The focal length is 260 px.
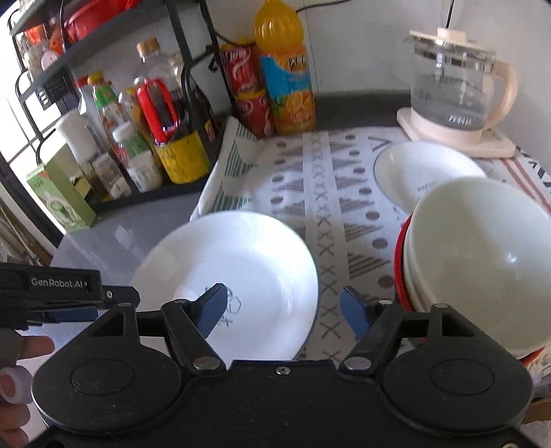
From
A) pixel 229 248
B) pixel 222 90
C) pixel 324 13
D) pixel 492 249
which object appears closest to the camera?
pixel 492 249

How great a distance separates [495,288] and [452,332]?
0.597ft

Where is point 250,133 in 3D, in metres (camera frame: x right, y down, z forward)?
(-0.060, -0.176, 0.454)

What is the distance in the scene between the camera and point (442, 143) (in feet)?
1.168

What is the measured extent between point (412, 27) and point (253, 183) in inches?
18.12

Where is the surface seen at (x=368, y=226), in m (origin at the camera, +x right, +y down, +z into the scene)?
(0.106, -0.001, 0.303)

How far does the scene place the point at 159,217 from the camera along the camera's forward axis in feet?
1.315

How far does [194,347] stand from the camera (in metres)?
0.062

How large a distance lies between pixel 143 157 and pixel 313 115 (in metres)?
0.328

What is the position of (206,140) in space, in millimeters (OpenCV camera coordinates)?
(-110, -125, 344)

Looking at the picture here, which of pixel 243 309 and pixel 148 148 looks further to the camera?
pixel 148 148

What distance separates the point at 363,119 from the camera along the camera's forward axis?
465 millimetres

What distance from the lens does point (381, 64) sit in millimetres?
430

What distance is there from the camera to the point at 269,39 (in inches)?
13.22

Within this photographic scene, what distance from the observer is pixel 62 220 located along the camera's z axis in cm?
40.8

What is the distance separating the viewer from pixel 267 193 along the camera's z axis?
377 mm

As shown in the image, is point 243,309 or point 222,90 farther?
point 222,90

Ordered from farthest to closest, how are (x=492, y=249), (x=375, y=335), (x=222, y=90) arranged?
1. (x=222, y=90)
2. (x=492, y=249)
3. (x=375, y=335)

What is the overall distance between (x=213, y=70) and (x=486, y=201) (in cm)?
47.9

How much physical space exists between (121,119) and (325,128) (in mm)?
387

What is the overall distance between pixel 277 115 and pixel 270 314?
36.0cm

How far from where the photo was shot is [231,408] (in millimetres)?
42

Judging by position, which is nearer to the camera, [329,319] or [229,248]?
[329,319]
